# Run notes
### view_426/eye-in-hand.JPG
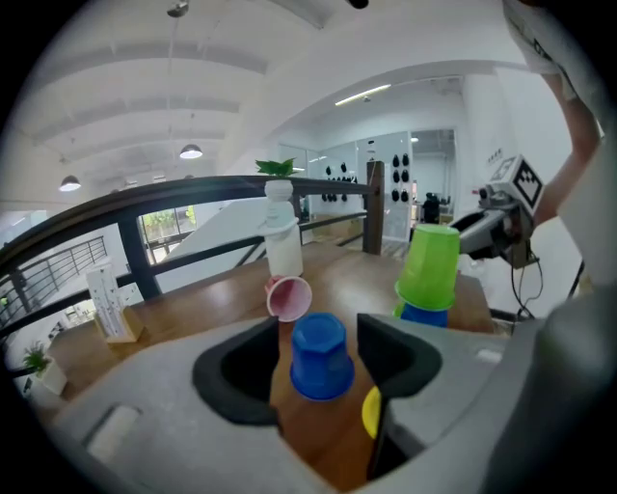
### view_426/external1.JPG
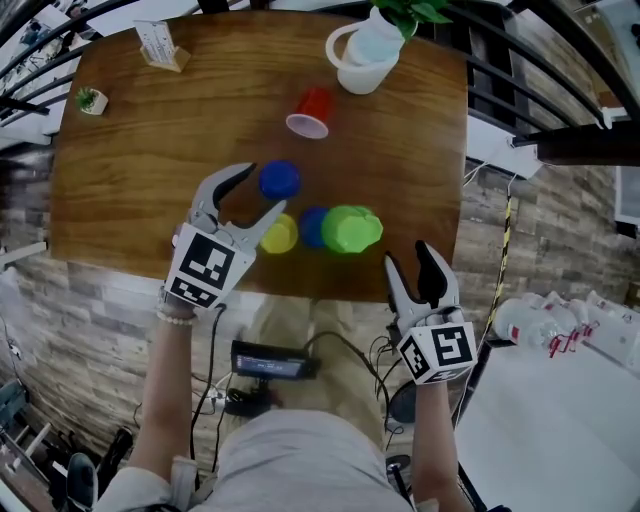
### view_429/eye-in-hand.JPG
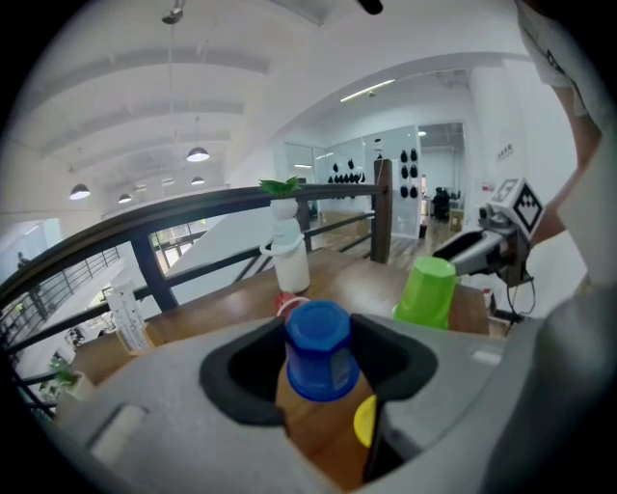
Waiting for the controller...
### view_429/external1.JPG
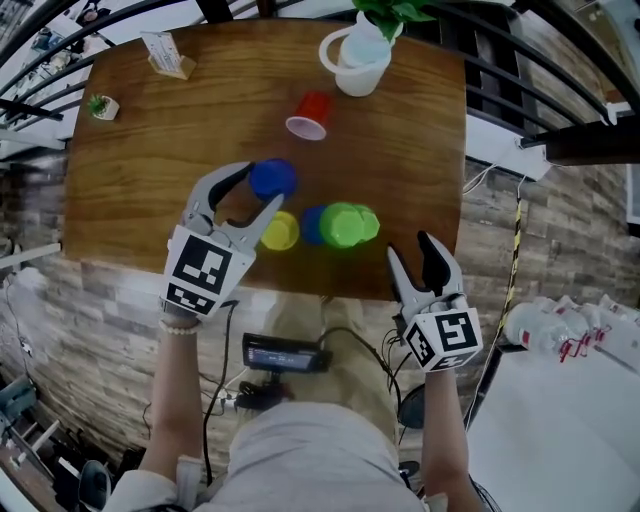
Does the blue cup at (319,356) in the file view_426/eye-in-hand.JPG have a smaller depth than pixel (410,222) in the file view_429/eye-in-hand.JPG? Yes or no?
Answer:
Yes.
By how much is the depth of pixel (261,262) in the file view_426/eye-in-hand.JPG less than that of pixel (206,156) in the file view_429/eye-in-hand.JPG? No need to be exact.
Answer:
2.1 metres.
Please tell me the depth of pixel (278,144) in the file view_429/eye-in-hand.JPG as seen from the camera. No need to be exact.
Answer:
2.8 metres.
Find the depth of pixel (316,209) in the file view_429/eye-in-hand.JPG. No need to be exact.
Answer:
4.0 metres.
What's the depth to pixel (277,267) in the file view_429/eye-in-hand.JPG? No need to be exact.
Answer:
0.3 metres.
